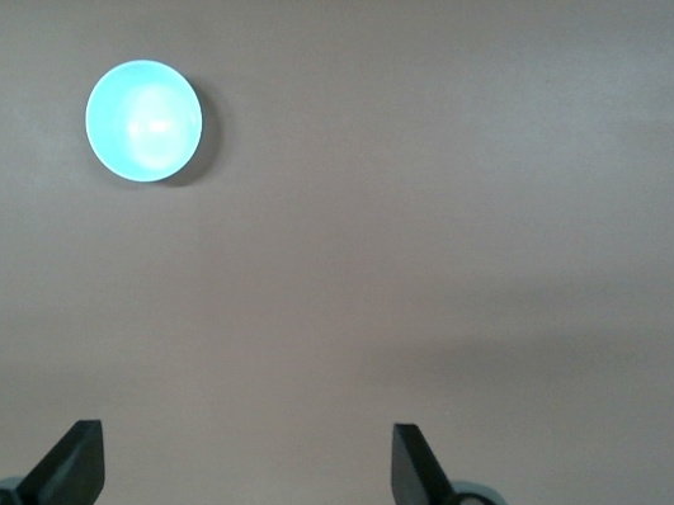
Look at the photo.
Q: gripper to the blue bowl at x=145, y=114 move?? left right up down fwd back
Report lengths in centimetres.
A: Left: 14 cm, up: 17 cm, forward: 39 cm
